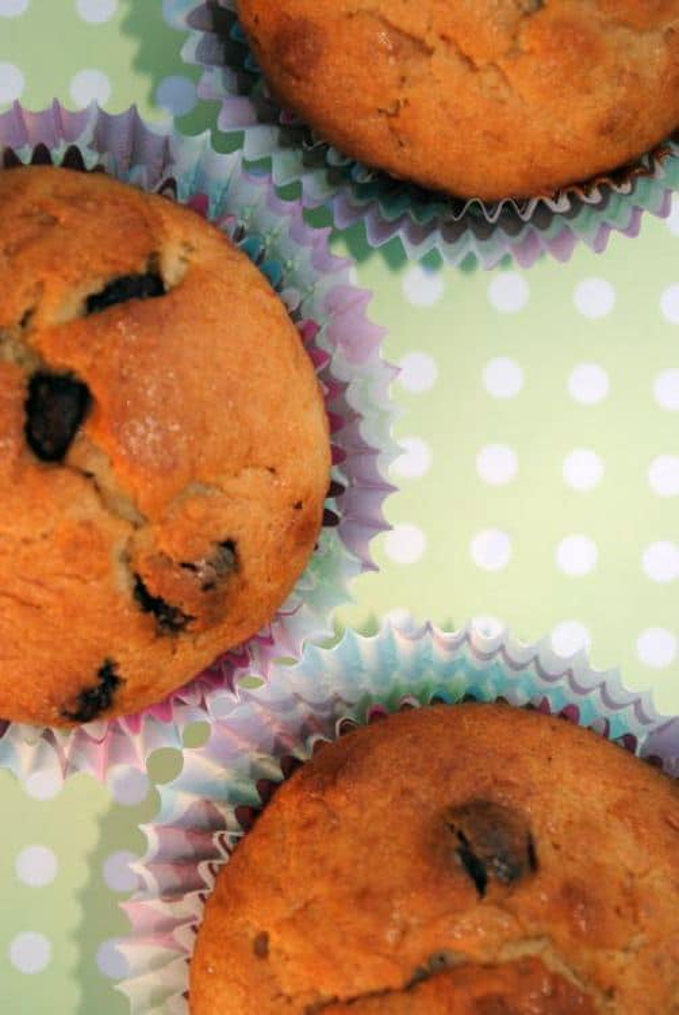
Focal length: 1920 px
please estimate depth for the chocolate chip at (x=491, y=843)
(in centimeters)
20.2 centimeters from the camera.

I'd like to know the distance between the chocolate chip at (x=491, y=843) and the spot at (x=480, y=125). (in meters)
That's roughly 0.081 meters.

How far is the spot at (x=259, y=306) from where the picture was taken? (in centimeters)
I'd say 21.1 centimeters.

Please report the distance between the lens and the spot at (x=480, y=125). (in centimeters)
It's 22.0 centimeters away.

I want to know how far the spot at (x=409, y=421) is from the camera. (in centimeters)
Roughly 24.2 centimeters.

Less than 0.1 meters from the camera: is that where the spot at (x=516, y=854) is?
No

